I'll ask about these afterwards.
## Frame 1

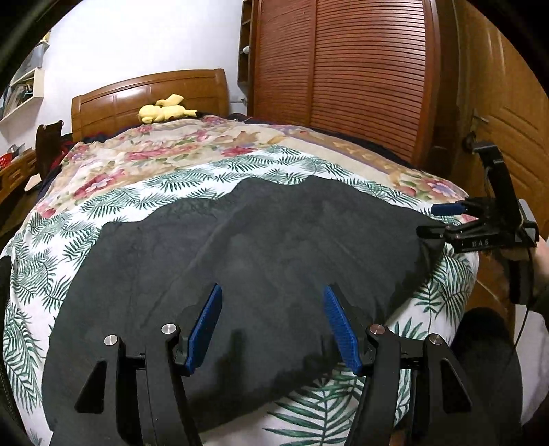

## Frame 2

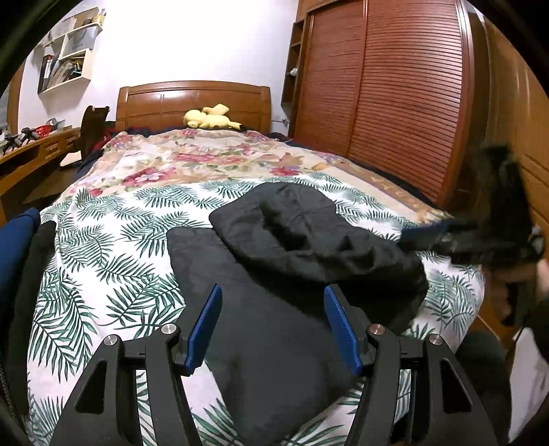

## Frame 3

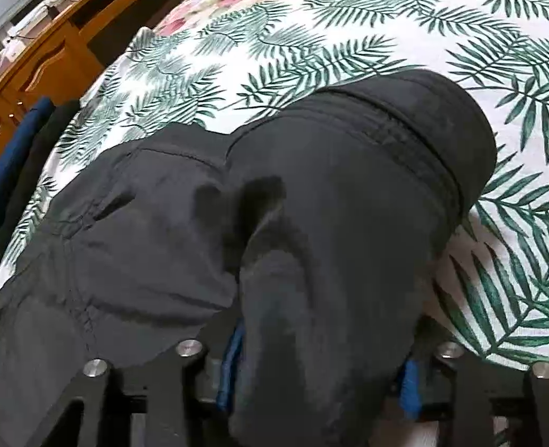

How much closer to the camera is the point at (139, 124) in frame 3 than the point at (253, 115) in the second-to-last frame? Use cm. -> 129.8
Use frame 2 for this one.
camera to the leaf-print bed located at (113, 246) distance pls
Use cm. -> 30.6
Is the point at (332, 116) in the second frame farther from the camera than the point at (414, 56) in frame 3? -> yes
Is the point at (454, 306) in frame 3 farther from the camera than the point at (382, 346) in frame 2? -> yes
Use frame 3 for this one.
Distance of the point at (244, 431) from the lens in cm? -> 7.0
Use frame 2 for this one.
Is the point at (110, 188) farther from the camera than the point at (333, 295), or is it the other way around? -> point at (110, 188)
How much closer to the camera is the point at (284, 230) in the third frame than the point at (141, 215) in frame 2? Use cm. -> 32.2
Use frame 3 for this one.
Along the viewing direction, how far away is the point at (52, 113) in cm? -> 44.0
